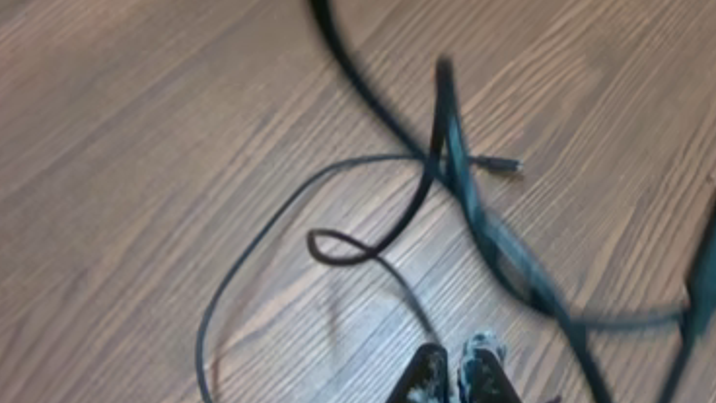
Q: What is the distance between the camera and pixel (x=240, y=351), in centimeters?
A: 47.2
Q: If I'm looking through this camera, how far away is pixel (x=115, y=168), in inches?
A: 21.3
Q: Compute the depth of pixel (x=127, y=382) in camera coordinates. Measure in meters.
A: 0.472
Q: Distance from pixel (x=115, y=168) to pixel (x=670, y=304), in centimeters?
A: 44.7
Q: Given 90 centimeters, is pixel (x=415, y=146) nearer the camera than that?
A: yes
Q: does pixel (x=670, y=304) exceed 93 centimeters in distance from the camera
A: no
